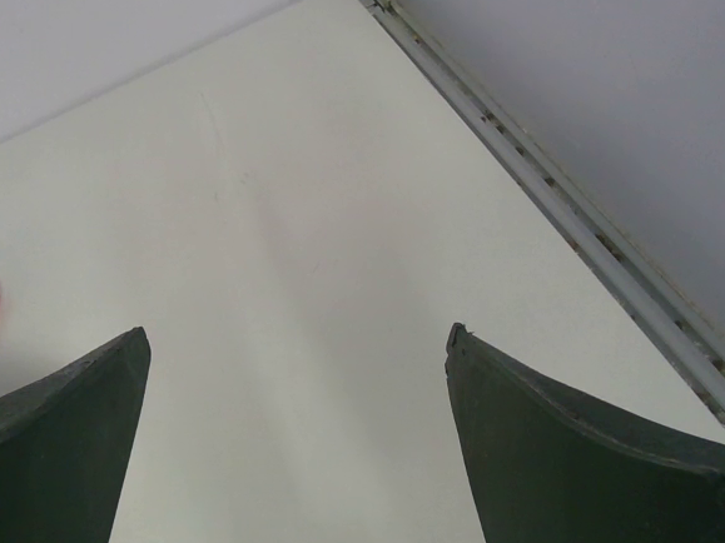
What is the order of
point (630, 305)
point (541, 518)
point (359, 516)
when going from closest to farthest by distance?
point (541, 518) < point (359, 516) < point (630, 305)

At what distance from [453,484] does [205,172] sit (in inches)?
14.89

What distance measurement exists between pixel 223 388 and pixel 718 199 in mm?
373

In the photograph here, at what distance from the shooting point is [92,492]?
10.1 cm

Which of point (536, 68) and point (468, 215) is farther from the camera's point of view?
point (536, 68)

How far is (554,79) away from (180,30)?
0.439m

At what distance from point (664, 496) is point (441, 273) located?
0.380 m

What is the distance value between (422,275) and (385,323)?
5.1 cm

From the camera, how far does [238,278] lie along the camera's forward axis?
0.469 m

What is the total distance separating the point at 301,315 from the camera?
0.441 m

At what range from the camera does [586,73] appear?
17.44 inches

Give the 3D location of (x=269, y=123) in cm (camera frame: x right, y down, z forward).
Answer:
(-10.0, -15.8, 56.9)

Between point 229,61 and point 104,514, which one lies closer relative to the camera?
point 104,514

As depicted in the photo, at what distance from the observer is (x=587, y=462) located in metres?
0.080

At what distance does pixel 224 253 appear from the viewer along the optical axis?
486 millimetres

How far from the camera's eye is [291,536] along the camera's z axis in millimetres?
354

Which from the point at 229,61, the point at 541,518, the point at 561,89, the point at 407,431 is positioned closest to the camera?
the point at 541,518

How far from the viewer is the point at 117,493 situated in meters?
0.117

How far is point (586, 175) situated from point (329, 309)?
10.21 inches

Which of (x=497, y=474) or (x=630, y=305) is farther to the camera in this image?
(x=630, y=305)

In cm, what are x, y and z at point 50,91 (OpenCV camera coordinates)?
(-38.6, -22.3, 62.8)

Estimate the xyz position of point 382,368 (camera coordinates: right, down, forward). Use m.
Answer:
(0.014, 0.072, 0.406)

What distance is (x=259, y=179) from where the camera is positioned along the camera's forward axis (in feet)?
1.731
